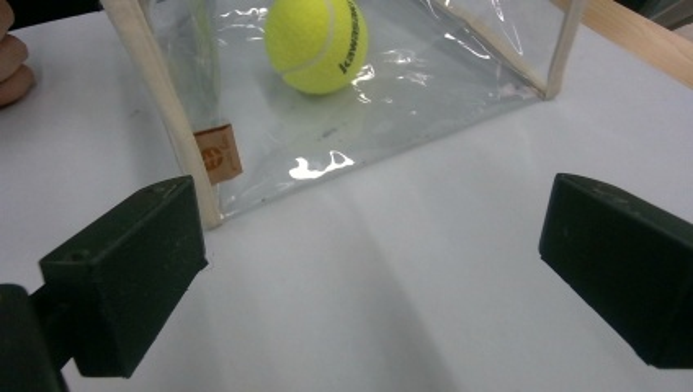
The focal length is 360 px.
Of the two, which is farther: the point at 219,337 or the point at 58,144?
the point at 58,144

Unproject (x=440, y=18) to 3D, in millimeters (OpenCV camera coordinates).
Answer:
(85, -160, 319)

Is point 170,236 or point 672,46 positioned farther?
point 672,46

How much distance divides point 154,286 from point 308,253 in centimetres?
11.6

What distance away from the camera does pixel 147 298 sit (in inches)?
2.70

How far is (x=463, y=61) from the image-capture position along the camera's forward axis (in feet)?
0.918

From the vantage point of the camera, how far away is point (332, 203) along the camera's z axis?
0.203m

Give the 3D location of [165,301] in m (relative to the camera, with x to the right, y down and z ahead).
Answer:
(-0.038, 0.022, 0.074)

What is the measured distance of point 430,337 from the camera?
16.0cm

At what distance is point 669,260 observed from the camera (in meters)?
0.063

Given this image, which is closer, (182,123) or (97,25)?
(182,123)

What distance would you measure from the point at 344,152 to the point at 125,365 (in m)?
0.177

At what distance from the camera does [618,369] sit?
15.1 cm

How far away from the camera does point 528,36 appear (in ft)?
0.968

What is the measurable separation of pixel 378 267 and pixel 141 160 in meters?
0.162

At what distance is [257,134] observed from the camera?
0.776 feet

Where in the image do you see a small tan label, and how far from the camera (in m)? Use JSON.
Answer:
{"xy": [218, 151], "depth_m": 0.166}

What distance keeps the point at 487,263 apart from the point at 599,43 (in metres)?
0.236
